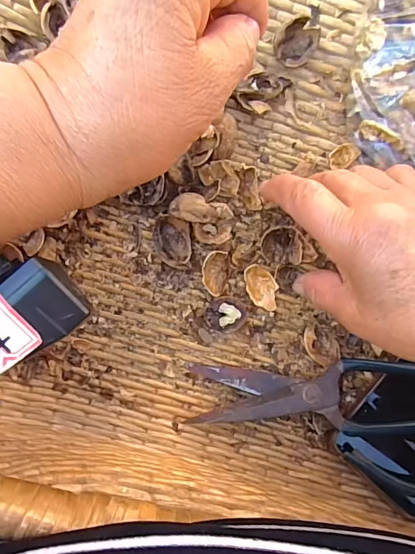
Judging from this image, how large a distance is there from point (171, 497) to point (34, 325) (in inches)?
4.25

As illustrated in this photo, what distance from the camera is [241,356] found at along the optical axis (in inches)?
11.70

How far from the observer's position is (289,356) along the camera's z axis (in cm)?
29.9

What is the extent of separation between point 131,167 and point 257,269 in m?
0.168

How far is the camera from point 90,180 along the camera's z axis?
141 millimetres

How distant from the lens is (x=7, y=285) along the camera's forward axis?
5.61 inches

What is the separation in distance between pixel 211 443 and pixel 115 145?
0.731 ft

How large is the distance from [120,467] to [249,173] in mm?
204

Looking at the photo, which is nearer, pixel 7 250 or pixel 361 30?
pixel 7 250

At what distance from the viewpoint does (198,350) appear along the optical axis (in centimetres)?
29.4

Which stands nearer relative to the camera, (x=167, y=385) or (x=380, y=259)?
(x=380, y=259)

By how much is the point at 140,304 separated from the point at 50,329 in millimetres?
141

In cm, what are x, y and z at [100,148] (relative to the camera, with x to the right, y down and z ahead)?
(-3.5, -4.2, 13.4)

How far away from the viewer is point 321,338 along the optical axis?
303mm

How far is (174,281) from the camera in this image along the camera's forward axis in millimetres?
293

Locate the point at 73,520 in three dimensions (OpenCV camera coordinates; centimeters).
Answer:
(-5.4, 9.8, 16.6)

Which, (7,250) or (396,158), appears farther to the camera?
(396,158)

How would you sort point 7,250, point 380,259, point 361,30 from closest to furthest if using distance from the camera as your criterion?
1. point 380,259
2. point 7,250
3. point 361,30

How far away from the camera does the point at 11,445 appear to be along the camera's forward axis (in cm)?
21.0

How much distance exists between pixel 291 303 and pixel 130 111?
0.208 m

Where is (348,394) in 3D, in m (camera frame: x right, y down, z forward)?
(0.104, 0.086, 0.302)

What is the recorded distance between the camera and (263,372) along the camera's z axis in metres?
0.295

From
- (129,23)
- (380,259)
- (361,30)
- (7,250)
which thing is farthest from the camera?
(361,30)
